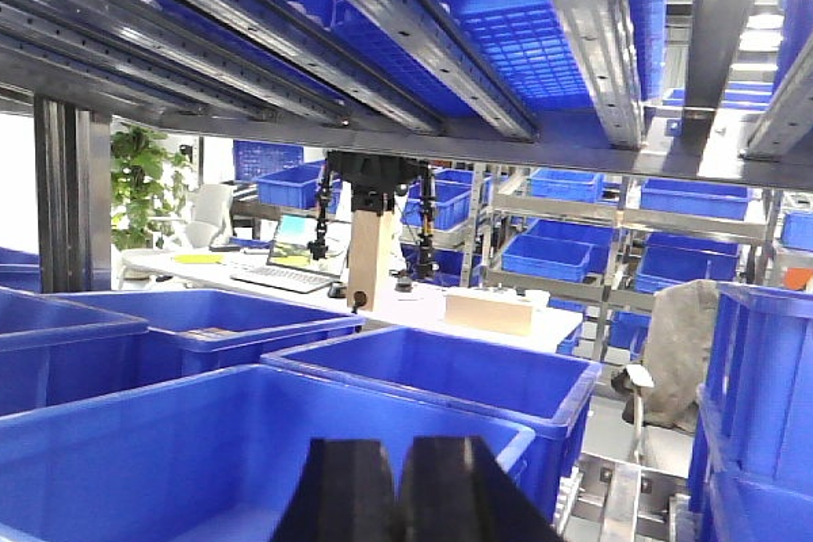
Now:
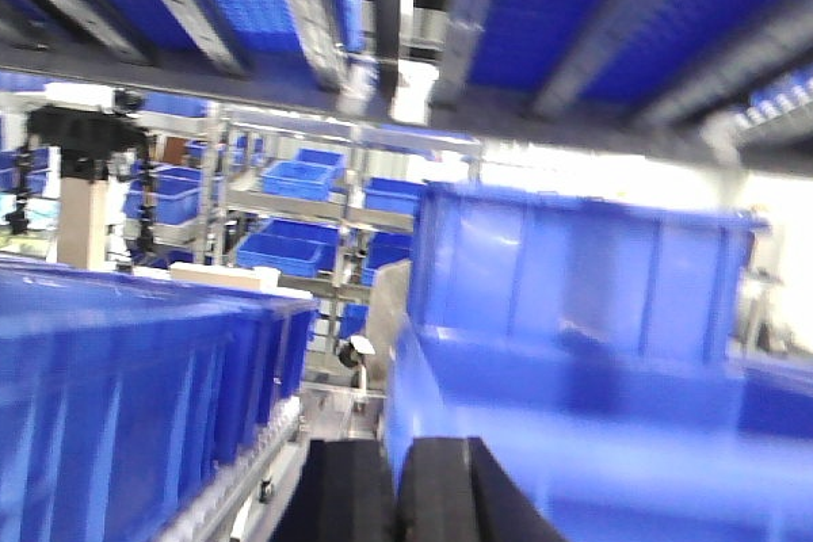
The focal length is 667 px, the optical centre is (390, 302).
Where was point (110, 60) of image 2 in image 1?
[403, 132]
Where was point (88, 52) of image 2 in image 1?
[384, 125]
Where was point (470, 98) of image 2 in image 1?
[802, 148]
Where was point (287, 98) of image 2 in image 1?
[577, 159]
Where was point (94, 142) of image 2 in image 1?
[382, 178]
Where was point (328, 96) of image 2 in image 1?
[623, 154]
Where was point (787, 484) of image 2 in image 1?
out of view
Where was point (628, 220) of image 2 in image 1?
out of view
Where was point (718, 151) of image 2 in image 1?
out of view
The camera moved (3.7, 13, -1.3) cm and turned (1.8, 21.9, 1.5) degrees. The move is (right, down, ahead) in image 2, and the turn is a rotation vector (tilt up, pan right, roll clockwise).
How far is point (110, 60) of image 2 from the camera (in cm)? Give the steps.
Match in image 1: (403, 132)
Lens distortion: small
Without the rotation = (403, 132) rotated by (-1.8, -21.9, -1.5) degrees = (133, 146)
Parallax in y = 146 - 60 = 86 px
Pixels from centre = 146 - 302 = -156 px
Depth = (focal length × move down - pixels from centre × move ahead) / parallax = (667 × 13 - (-156) × (-1.3)) / 86 = (8671 - 202.8) / 86 = 8468.2 / 86 = 98.5 cm
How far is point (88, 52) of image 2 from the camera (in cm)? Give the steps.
Match in image 1: (384, 125)
Lens distortion: small
Without the rotation = (384, 125) rotated by (-1.8, -21.9, -1.5) degrees = (111, 138)
Parallax in y = 138 - 52 = 86 px
Pixels from centre = 138 - 302 = -164 px
Depth = (focal length × move down - pixels from centre × move ahead) / parallax = (667 × 13 - (-164) × (-1.3)) / 86 = (8671 - 213.2) / 86 = 8457.8 / 86 = 98.3 cm
